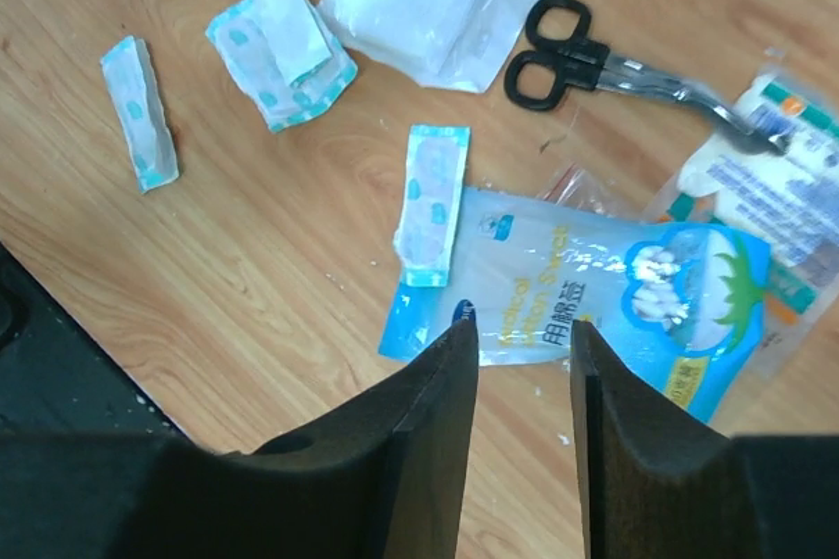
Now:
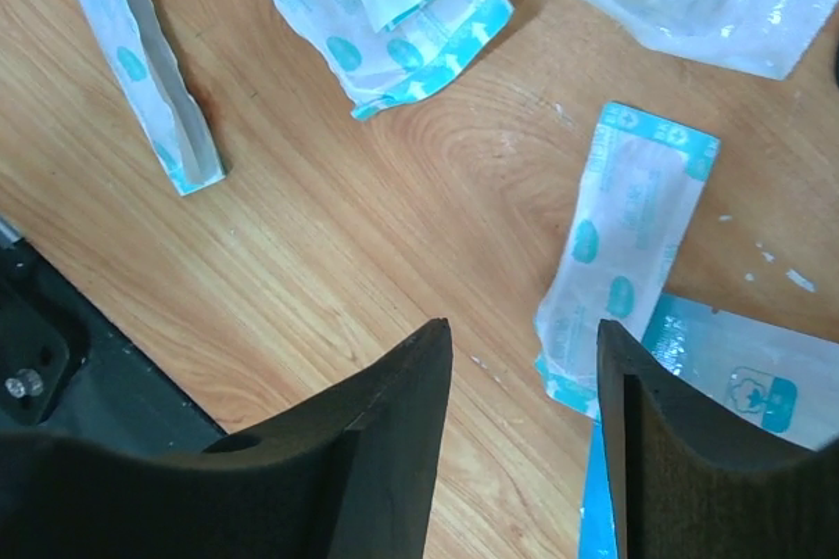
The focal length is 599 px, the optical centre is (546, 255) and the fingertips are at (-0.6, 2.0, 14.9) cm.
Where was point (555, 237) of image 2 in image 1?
[382, 190]
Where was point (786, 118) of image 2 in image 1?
[489, 115]
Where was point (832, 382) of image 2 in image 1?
[525, 214]
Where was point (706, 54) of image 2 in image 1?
[448, 85]
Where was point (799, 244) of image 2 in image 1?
[504, 176]
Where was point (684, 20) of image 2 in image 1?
[438, 73]
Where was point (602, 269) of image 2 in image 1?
[425, 200]
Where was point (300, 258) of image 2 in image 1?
[218, 225]
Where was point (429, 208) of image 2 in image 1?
[307, 182]
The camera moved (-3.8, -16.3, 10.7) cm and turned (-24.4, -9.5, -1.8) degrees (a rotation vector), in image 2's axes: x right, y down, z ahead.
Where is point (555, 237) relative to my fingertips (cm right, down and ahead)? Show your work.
In image 1: (382, 190)
Lens distortion: small
Without the rotation = (382, 190) rotated by (24.4, 9.5, 1.8) degrees = (476, -97)
Disparity in y = -97 - 237 = -334 px
Pixels from centre = -97 - 255 = -352 px
Depth = (focal length * move down - pixels from centre * move ahead) / disparity = (599 * (-16.3) - (-352) * 10.7) / (-334) = (-9763.7 - (-3766.4)) / (-334) = -5997.3 / (-334) = 18.0 cm
Right of the camera = (x - centre x) * depth / focal length = (555 - 546) * 18.0 / 599 = 0.3 cm
Down from the camera = (y - centre y) * depth / focal length = (237 - 255) * 18.0 / 599 = -0.5 cm
From the fingertips = (right, down, depth) - fingertips = (0.3, -0.5, 18.0) - (-0.6, 2.0, 14.9) = (0.9, -2.5, 3.1) cm
Would the fingertips close on that exact spot? no
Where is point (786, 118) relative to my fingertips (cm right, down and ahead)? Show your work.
In image 1: (489, 115)
Lens distortion: small
Without the rotation = (489, 115) rotated by (24.4, 9.5, 1.8) degrees = (599, -206)
Disparity in y = -206 - 118 = -324 px
Pixels from centre = -206 - 255 = -461 px
Depth = (focal length * move down - pixels from centre * move ahead) / disparity = (599 * (-16.3) - (-461) * 10.7) / (-324) = (-9763.7 - (-4932.7)) / (-324) = -4831 / (-324) = 14.9 cm
Right of the camera = (x - centre x) * depth / focal length = (786 - 546) * 14.9 / 599 = 6.0 cm
Down from the camera = (y - centre y) * depth / focal length = (118 - 255) * 14.9 / 599 = -3.4 cm
From the fingertips = (right, down, depth) - fingertips = (6.0, -3.4, 14.9) - (-0.6, 2.0, 14.9) = (6.6, -5.4, 0.0) cm
Would the fingertips close on that exact spot? no
